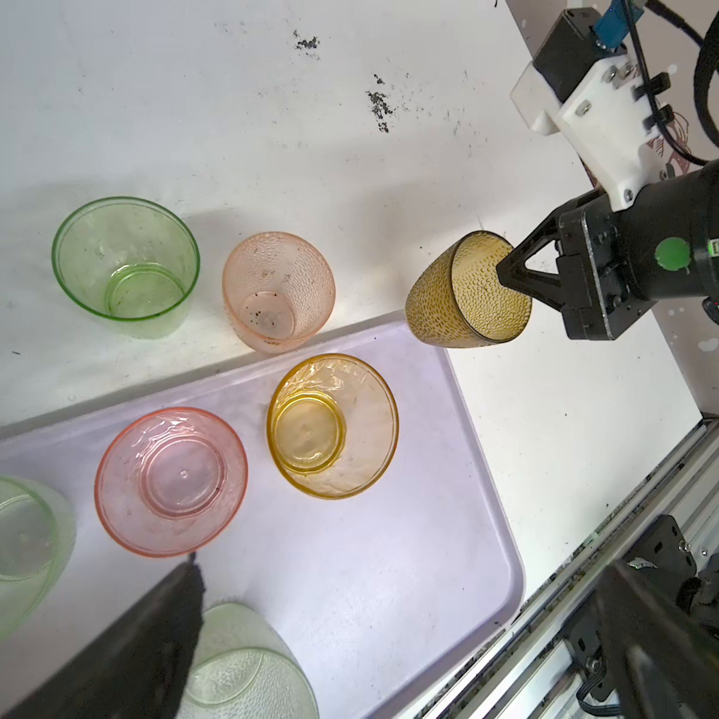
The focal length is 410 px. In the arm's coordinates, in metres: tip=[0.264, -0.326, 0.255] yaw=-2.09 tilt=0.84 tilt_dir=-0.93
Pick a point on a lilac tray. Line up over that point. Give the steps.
Lilac tray: pixel (372, 561)
Spot straight below the gripper: (261, 512)
Error right in the picture ~ 0.090 m
Error up in the picture ~ -0.037 m
Picture right, in the arm's axes = (cos(yaw), sin(yaw)) = (cos(-2.09), sin(-2.09)) = (-0.496, -0.868)
Picture up, in the arm's axes = (-sin(yaw), cos(yaw)) = (0.868, -0.496)
Move = error right * picture right + error up * picture up = 0.090 * (-0.496, -0.868) + (-0.037) * (0.868, -0.496) = (-0.077, -0.060) m
New position = tip + move = (0.264, -0.326) + (-0.077, -0.060) = (0.187, -0.386) m
Length of the move = sqrt((-0.077)**2 + (-0.060)**2) = 0.098 m
Lined up before moving (within 0.02 m)? 0.098 >= 0.02, so no
